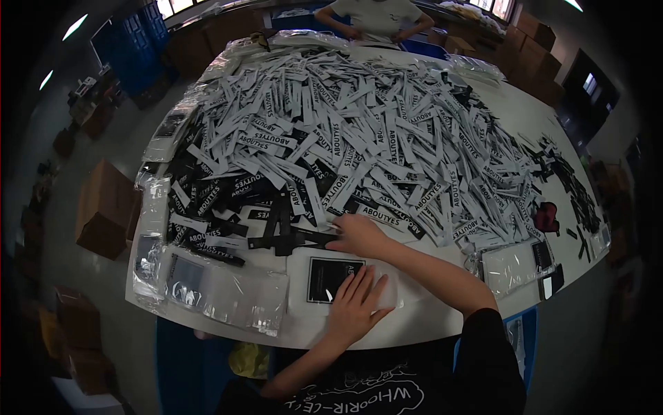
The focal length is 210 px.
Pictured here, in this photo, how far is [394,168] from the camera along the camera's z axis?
17.47 inches

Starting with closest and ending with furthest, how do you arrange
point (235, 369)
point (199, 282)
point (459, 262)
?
point (199, 282) < point (459, 262) < point (235, 369)

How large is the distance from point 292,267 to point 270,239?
0.08 metres

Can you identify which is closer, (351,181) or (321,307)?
(321,307)

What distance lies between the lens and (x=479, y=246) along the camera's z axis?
15.52 inches

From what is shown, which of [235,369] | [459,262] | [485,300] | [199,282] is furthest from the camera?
[235,369]

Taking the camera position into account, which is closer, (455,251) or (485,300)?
(485,300)

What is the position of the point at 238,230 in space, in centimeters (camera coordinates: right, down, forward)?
(-19.3, 5.2, 42.8)

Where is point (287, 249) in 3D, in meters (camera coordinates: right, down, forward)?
(-0.079, 0.084, 0.409)

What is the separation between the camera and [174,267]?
352 mm

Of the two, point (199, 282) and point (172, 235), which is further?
point (172, 235)

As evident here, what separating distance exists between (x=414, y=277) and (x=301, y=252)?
212 millimetres

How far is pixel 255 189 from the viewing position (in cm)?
45.9

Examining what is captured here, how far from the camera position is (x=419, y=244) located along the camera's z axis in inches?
16.95

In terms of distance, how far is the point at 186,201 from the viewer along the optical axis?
420mm

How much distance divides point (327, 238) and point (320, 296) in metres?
0.12

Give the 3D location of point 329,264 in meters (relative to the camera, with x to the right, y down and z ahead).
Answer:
(0.002, 0.108, 0.385)

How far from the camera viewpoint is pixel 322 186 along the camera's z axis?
0.46 metres

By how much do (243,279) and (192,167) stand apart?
31.4 centimetres

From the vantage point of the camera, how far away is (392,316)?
1.148 ft

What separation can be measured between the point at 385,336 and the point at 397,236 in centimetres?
21.5

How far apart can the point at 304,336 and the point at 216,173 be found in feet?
1.33

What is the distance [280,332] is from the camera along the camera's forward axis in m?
0.35
